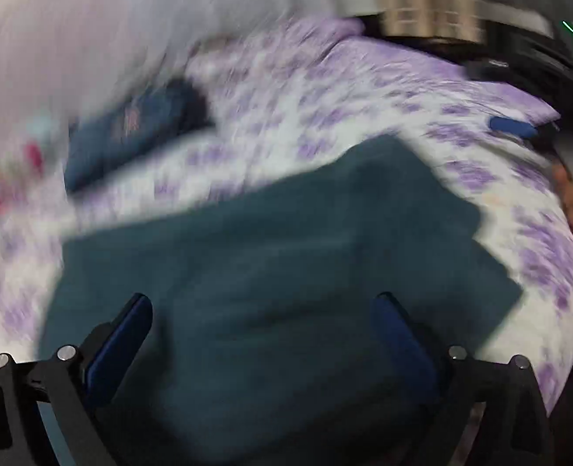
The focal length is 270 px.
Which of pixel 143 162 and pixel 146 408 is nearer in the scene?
pixel 146 408

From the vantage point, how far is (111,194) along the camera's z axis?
0.870 feet

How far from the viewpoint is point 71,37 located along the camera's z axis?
17.45 inches

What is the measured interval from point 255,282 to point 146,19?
2.784 ft

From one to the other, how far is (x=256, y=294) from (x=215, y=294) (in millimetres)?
21

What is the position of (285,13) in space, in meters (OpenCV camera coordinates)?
(0.016, -0.737, 0.687)

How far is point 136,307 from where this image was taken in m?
0.091

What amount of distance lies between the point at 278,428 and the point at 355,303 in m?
0.063

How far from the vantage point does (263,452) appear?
0.073 m

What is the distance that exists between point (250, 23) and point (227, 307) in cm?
88.3

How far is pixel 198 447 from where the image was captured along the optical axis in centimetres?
7.5

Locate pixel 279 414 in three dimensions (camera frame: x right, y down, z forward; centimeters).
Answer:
(-0.1, 6.8, 8.4)

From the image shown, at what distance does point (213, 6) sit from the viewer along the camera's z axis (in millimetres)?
575

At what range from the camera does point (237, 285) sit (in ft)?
0.424

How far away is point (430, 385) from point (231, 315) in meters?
0.089

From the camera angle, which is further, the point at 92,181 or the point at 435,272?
the point at 92,181

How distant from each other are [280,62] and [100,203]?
0.593 m

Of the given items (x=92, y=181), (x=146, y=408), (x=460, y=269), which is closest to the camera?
(x=146, y=408)

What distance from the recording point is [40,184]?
0.393m

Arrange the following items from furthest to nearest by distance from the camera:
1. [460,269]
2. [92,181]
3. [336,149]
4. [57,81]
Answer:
[57,81] > [92,181] > [336,149] > [460,269]

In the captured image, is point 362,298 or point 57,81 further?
point 57,81

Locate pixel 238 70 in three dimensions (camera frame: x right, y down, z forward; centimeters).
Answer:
(-11.8, -42.2, 60.0)

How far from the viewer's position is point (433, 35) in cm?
48.5
